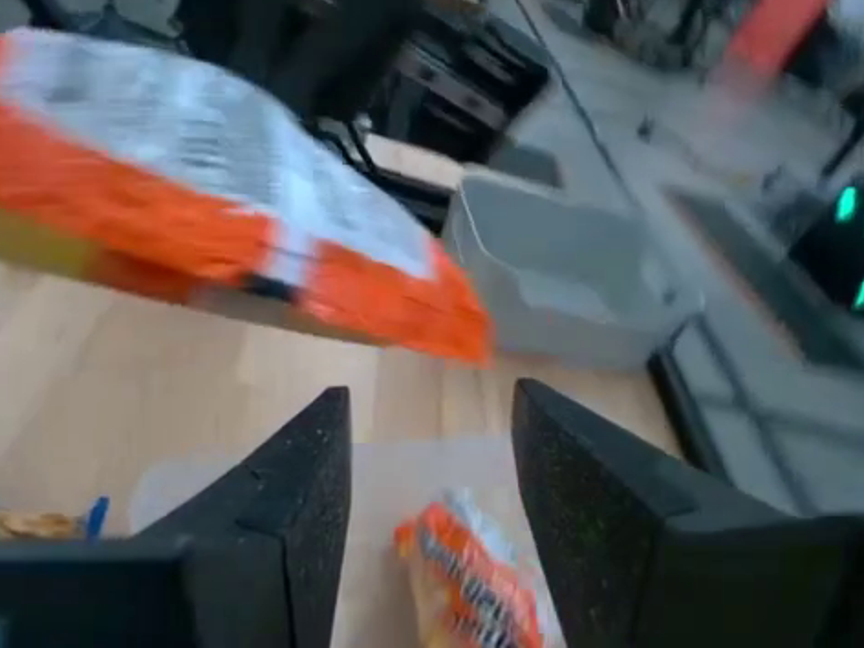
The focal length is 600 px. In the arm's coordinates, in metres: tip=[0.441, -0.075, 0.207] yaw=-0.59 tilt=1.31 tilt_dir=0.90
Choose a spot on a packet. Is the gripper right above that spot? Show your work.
Packet: pixel (152, 191)
Going straight down, the gripper lands: below the picture
Error right in the picture ≈ -0.055 m
Error up in the picture ≈ 0.015 m
Picture right, in the arm's axes = (cos(yaw), sin(yaw)) = (cos(-0.59), sin(-0.59)) = (0.831, -0.556)
Picture up, in the arm's axes = (-sin(yaw), cos(yaw)) = (0.556, 0.831)
Move = error right · picture right + error up · picture up = -0.055 · (0.831, -0.556) + 0.015 · (0.556, 0.831) = (-0.037, 0.043) m
New position = tip + move = (0.441, -0.075) + (-0.037, 0.043) = (0.404, -0.032) m
Length of the move = √((-0.037)² + 0.043²) = 0.057 m
Lined up (within 0.02 m)? 0.057 ≥ 0.02, so no
